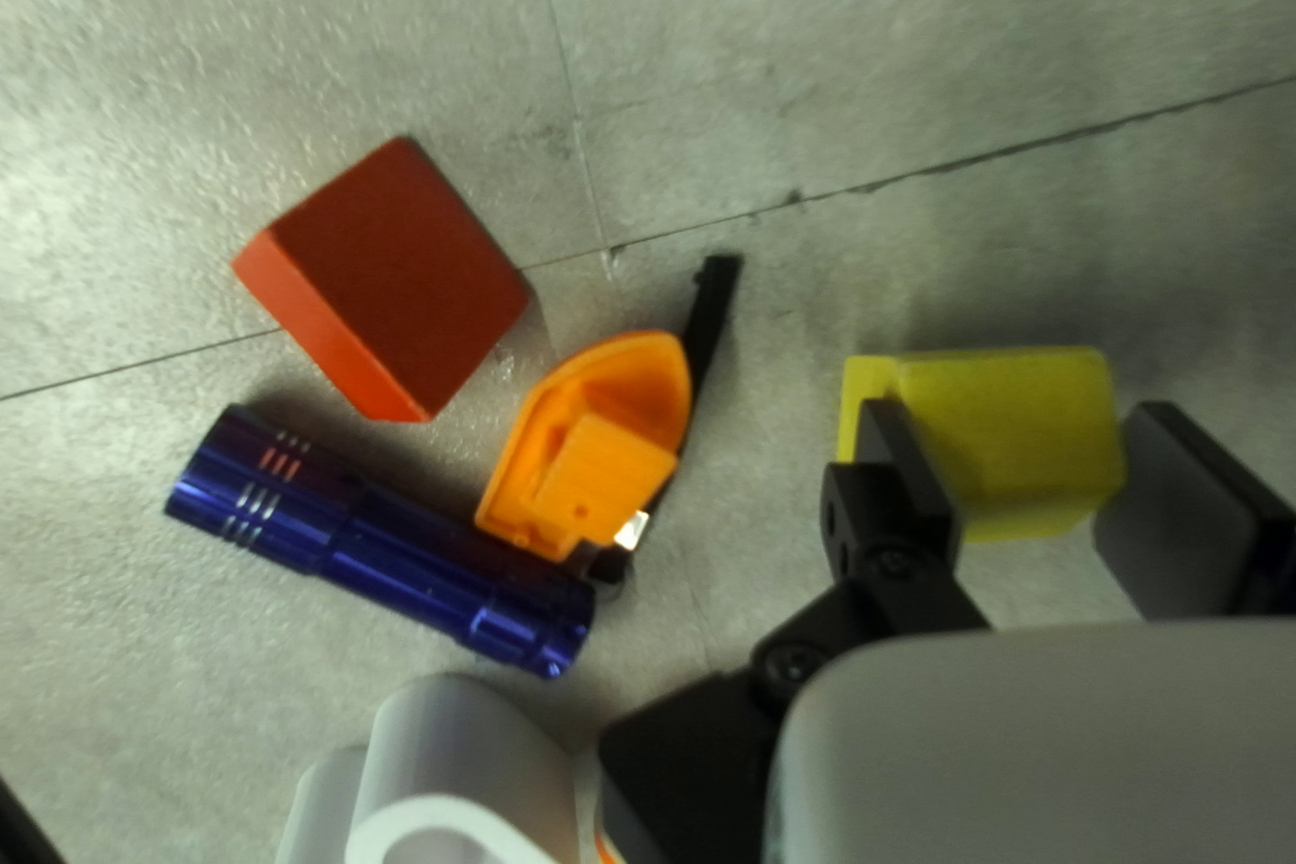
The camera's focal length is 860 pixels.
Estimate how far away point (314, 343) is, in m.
0.159
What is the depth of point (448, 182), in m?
0.166
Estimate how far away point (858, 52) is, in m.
0.168
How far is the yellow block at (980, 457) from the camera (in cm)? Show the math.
True size ≈ 3.6 cm
Edges: (975, 350), (985, 541)
Size in the image = √((985 - 975)² + (541 - 350)²) = 191 px
Depth = focal length × true size / size in the image = 860 × 3.6 / 191 = 16.2 cm
